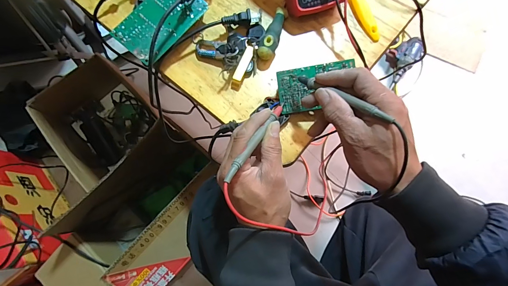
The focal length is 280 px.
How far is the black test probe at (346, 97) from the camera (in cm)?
30.0
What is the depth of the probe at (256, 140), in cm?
31.7
